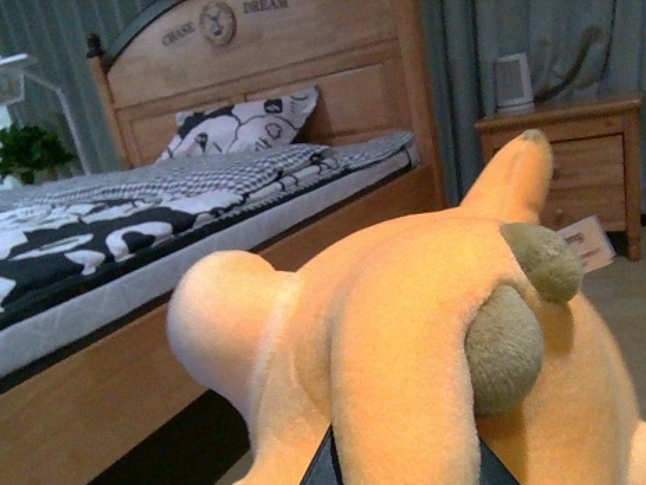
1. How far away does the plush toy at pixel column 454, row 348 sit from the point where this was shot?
~3.1 inches
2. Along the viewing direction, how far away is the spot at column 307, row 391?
~4.5 inches
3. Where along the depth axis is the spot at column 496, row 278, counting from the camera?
~3.6 inches
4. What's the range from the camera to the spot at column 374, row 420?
~2.8 inches
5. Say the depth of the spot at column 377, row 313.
~3.2 inches
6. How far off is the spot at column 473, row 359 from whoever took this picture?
~3.3 inches
